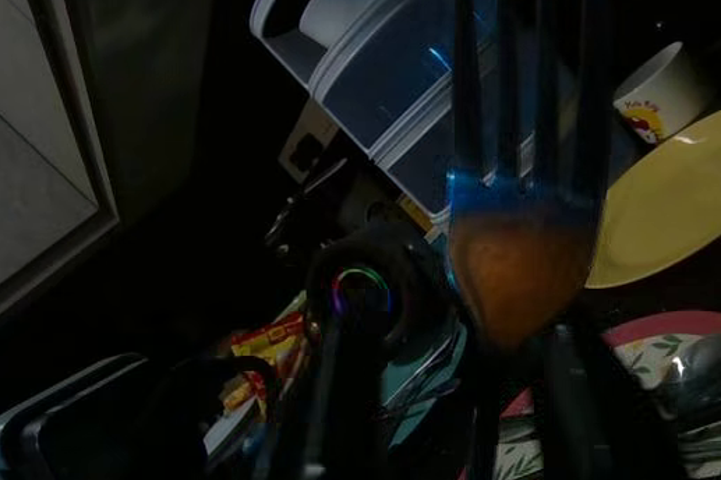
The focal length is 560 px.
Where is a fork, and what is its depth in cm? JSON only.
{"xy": [523, 235], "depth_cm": 9.4}
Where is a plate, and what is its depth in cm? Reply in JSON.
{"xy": [691, 190], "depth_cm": 46.4}
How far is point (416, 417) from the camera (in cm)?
51.5
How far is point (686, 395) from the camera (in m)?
0.27
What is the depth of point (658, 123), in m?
0.53
